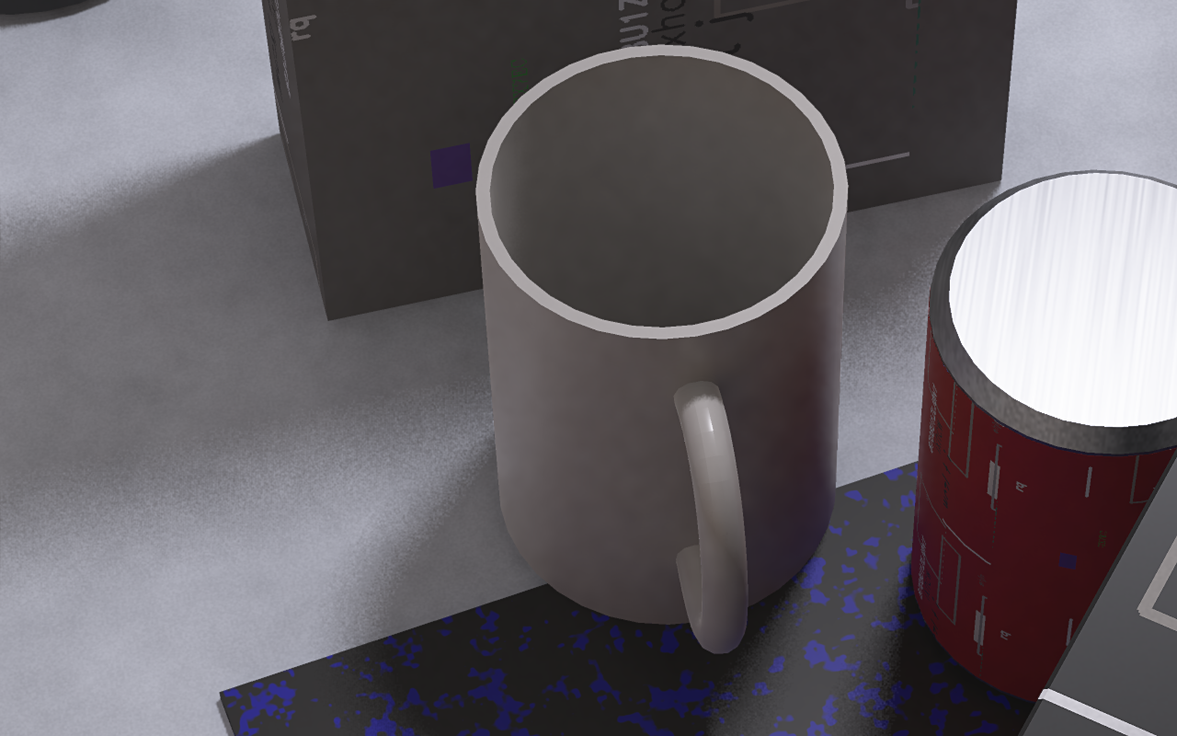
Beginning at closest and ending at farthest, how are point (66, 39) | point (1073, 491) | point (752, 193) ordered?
point (1073, 491), point (752, 193), point (66, 39)

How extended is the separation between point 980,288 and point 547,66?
133 millimetres

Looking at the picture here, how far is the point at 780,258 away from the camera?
95.4cm

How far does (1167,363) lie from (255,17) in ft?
1.003

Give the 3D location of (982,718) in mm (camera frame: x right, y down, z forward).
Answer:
(89, 79, 943)

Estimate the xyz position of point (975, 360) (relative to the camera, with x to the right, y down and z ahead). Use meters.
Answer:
(0.080, -0.002, 0.866)

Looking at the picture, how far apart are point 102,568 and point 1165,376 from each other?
26.3cm

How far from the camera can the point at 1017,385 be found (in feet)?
2.829

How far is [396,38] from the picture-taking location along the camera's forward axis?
36.89 inches

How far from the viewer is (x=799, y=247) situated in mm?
942

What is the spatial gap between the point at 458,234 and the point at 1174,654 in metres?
0.435

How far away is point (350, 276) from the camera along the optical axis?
1.003m

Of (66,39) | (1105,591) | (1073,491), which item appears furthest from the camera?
(66,39)

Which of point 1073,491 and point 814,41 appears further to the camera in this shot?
point 814,41

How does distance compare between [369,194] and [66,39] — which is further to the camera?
[66,39]

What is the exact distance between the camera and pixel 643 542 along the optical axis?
93.3cm

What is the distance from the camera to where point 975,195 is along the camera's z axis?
3.391ft

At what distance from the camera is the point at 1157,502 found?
60.1 centimetres

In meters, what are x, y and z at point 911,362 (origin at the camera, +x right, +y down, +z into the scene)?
(0.078, -0.001, 1.005)

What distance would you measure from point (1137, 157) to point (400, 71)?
0.202m

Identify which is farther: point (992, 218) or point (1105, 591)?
point (992, 218)

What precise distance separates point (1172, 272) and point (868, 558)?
4.95 inches

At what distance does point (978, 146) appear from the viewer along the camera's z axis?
3.352 ft
